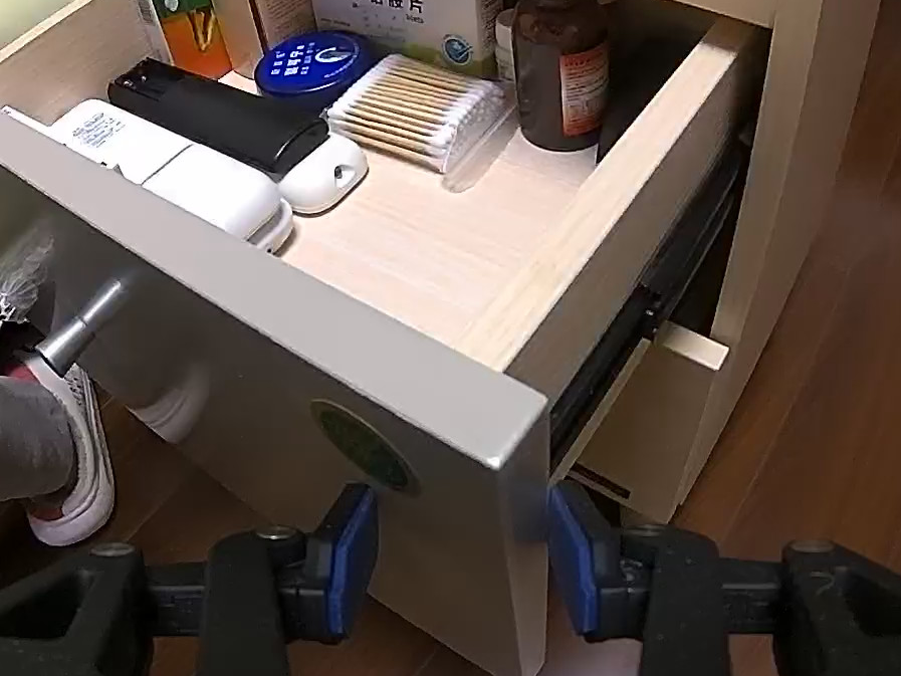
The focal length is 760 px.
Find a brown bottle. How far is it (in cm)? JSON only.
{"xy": [562, 69], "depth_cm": 30.1}
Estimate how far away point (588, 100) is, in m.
0.315
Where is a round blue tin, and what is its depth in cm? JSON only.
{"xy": [316, 64], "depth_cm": 36.0}
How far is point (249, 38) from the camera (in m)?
0.380
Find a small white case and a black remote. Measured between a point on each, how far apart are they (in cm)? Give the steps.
Small white case: at (326, 175), depth ≈ 32.4 cm
Black remote: at (226, 115), depth ≈ 33.6 cm
Offset across the image ≈ 6.2 cm
Depth offset = 33.6 - 32.4 = 1.2 cm
Distance = sqrt(offset across the image^2 + depth offset^2) = sqrt(6.2^2 + 1.2^2) = 6.3 cm
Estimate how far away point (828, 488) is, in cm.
59.8
